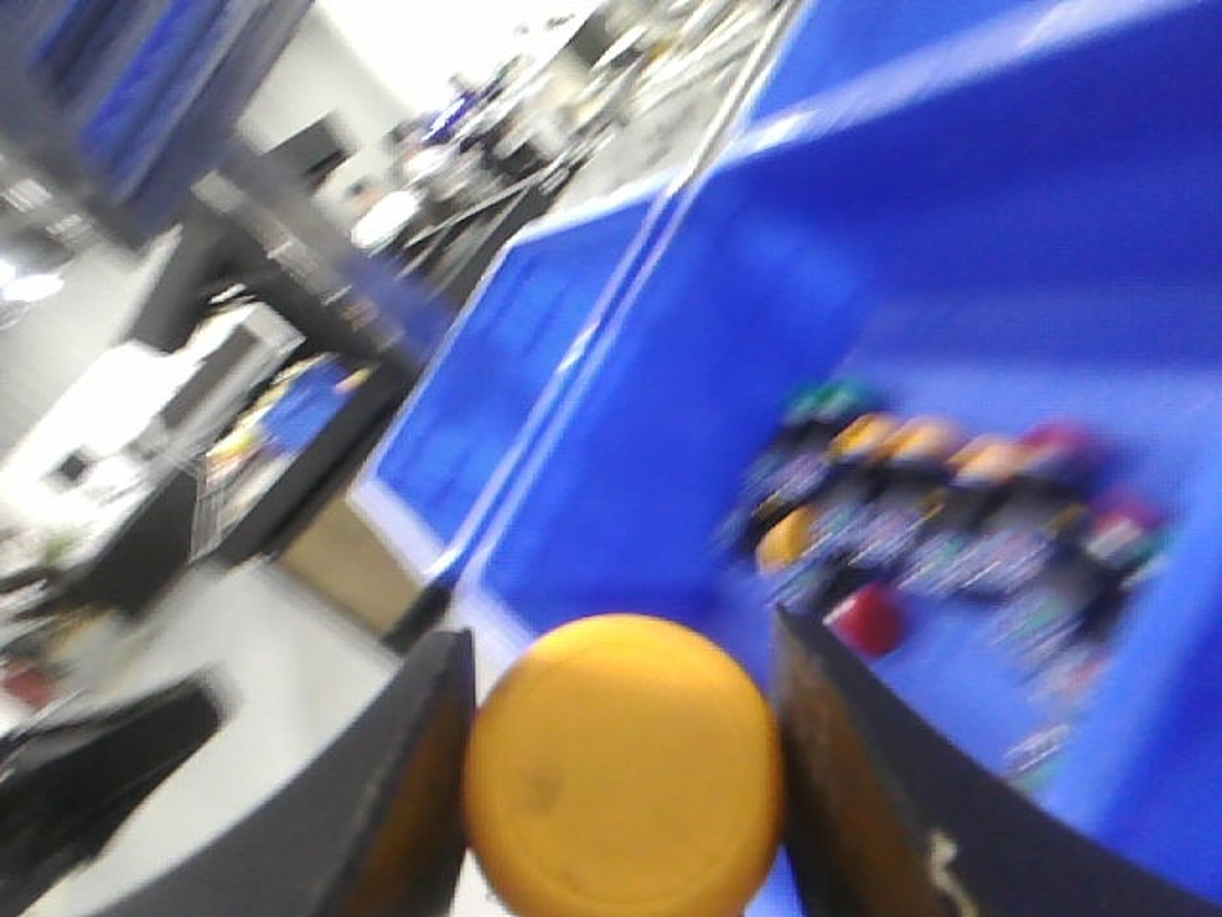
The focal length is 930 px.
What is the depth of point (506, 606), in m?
0.579
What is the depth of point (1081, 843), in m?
0.069
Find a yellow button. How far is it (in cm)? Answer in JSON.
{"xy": [625, 788], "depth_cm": 10.2}
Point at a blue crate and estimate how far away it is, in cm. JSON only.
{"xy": [978, 230], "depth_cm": 49.4}
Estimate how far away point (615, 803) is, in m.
0.101
